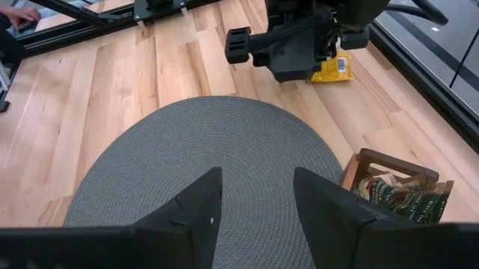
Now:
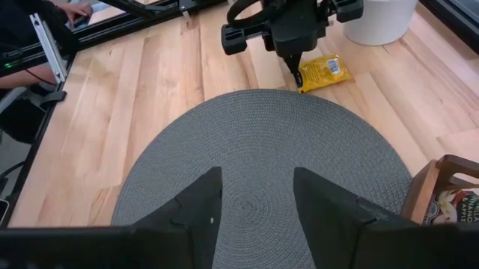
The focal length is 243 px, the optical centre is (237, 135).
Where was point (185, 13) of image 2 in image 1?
[140, 22]
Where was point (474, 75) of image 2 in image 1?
[390, 83]
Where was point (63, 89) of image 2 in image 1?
[5, 99]
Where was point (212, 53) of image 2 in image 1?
[167, 62]
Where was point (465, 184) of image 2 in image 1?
[377, 172]
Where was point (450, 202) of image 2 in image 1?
[366, 188]
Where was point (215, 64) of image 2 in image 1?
[169, 72]
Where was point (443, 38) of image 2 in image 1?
[367, 51]
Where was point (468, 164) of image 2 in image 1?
[377, 155]
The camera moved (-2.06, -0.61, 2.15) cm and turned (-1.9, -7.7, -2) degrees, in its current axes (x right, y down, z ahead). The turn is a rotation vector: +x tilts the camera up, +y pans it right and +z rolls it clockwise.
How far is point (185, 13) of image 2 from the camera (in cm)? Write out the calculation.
Same point in image 1: (140, 22)
Lens distortion: small
Corrected for the turn = (140, 22) rotated by (1.9, 7.7, 2) degrees = (179, 14)
Parallax in x = 179 - 185 = -6 px, too small to triangulate
Estimated depth ~ 55.6 cm
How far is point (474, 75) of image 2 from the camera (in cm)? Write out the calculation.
Same point in image 1: (390, 83)
Lens distortion: small
Corrected for the turn = (390, 83) rotated by (1.9, 7.7, 2) degrees = (444, 75)
Parallax in x = 444 - 474 = -30 px
Pixels from centre = 444 - 237 = 207 px
Depth = (focal length * move right - pixels from centre * move ahead) / parallax = (243 * (-2.06) - 207 * 2.15) / (-30) = (-500.58 - 445.05) / (-30) = -945.63 / (-30) = 31.5 cm
